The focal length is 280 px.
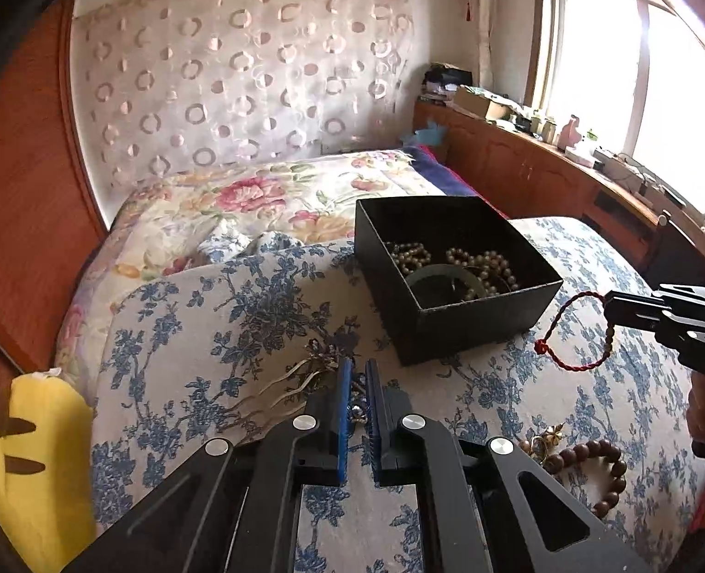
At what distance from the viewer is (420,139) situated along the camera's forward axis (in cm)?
161.1

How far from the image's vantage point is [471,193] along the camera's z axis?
104.2cm

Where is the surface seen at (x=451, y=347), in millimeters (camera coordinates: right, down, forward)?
(65, 40, 175)

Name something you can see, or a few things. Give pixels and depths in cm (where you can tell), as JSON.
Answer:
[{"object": "black open box", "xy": [478, 320], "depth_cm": 15.9}, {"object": "red cord bracelet", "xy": [573, 331]}, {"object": "brown bead bracelet", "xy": [603, 467]}, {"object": "yellow cushion", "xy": [37, 467]}, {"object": "small gold ornament", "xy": [543, 442], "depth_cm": 13.3}, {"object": "beaded hair comb", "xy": [322, 355], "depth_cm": 18.5}]

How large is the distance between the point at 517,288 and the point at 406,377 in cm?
12.7

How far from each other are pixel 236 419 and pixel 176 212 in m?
0.993

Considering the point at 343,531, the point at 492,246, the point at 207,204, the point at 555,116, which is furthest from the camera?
the point at 555,116

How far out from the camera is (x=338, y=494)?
120 millimetres

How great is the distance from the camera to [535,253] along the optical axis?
0.623 feet

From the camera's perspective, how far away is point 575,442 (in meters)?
0.129

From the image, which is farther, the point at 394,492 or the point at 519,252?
the point at 519,252

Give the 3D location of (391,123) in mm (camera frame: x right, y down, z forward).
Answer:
(289, -1246, 1886)

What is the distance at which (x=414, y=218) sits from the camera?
246mm

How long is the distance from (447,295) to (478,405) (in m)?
0.092

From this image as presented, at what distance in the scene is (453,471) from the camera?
5.5 centimetres

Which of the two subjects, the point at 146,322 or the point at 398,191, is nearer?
the point at 146,322

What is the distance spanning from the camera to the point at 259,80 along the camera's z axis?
1.389 m

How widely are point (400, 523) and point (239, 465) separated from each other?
102 mm
